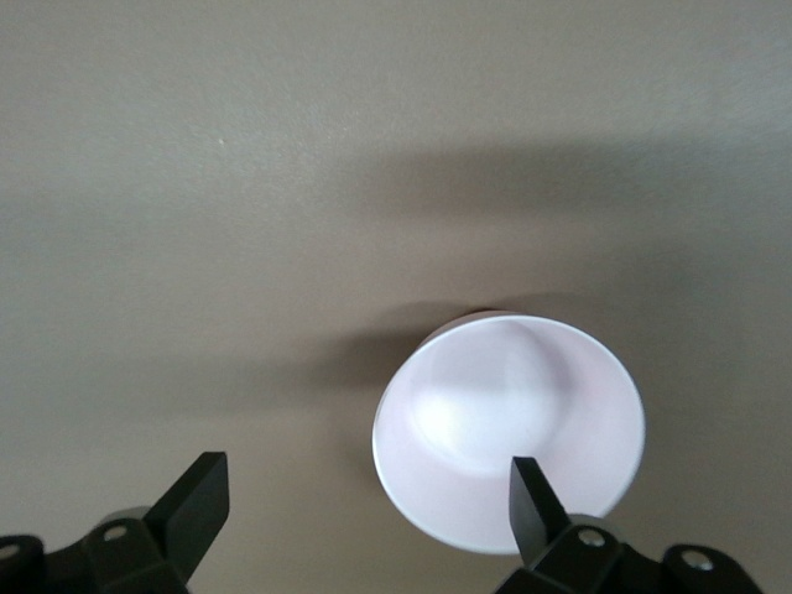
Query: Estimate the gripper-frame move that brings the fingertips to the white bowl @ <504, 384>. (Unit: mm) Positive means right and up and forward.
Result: 63, 14, 81
